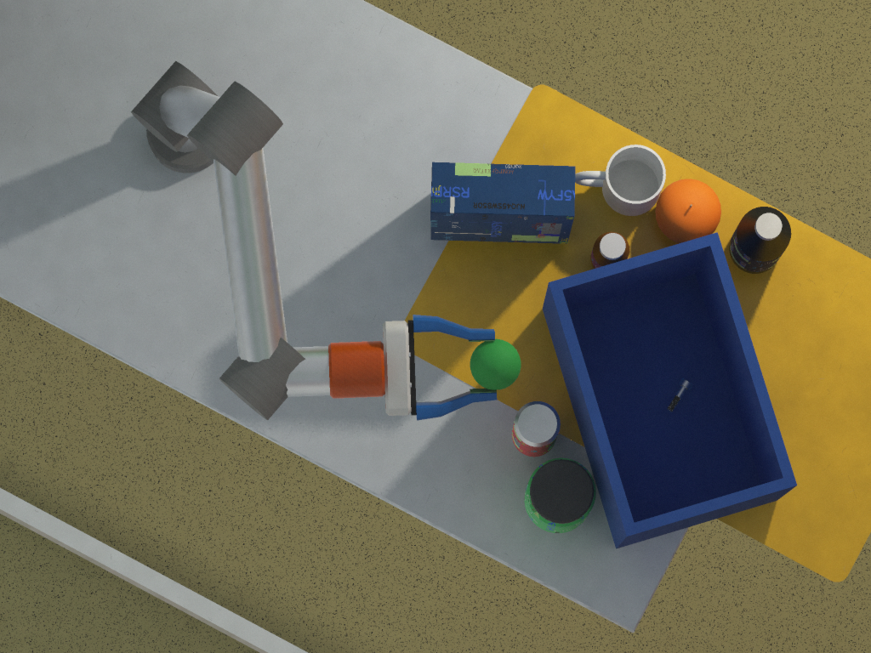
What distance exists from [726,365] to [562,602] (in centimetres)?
96.6

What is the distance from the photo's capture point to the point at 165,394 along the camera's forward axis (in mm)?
4832

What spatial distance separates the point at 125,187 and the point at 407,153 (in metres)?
0.341

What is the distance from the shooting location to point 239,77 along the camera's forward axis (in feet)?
13.076

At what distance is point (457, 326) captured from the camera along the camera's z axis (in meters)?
3.645

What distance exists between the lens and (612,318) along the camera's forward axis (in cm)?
394.4

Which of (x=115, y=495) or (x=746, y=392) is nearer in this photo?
(x=746, y=392)

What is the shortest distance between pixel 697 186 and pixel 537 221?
0.224 meters

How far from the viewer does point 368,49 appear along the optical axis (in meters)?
3.990

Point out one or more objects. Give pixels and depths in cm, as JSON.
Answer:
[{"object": "bottle", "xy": [609, 249], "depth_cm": 385.6}, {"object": "box", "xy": [502, 202], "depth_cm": 376.1}]

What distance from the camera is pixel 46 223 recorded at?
3962 mm

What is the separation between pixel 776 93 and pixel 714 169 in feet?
0.483

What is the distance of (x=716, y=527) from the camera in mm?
4807

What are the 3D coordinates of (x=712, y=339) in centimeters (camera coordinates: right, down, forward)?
(33.0, 1.6, 394.0)

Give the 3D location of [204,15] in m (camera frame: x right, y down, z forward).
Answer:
(-0.280, -0.376, 3.996)

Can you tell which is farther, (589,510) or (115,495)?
(115,495)

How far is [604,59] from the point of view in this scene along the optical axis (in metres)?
4.897

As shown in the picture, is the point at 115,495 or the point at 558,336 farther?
the point at 115,495
